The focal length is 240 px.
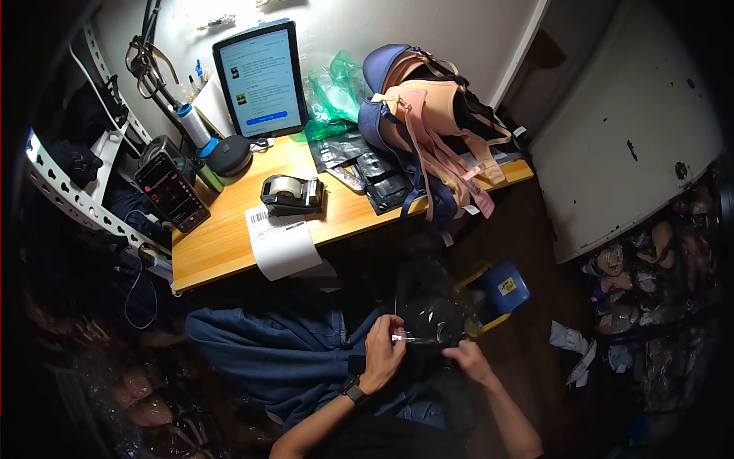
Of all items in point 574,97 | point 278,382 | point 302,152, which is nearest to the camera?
point 278,382

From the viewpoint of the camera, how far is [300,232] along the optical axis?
358 mm

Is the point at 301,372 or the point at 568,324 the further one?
the point at 568,324

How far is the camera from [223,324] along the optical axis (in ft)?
1.117

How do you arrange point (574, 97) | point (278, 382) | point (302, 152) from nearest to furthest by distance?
point (278, 382)
point (302, 152)
point (574, 97)

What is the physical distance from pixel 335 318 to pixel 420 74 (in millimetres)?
524

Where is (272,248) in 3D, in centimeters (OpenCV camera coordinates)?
(-16.2, 2.6, 34.2)

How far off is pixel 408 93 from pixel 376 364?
42.7 centimetres

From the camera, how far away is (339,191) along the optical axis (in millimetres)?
393

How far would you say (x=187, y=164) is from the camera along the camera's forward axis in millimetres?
307

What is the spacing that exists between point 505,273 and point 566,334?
0.910 metres

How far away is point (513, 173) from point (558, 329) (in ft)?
3.746

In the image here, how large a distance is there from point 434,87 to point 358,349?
1.683 feet

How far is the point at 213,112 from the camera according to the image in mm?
346

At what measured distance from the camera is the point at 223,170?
0.375m

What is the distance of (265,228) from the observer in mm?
356

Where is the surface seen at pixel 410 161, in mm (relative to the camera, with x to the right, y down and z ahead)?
(59, -120, 386)

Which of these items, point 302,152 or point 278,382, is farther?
point 302,152

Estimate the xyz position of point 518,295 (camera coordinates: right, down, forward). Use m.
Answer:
(0.428, 0.190, 0.595)

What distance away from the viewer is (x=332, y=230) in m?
0.367

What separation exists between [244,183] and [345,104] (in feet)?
0.828

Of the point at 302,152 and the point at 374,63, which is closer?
the point at 374,63

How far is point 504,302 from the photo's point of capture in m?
0.615
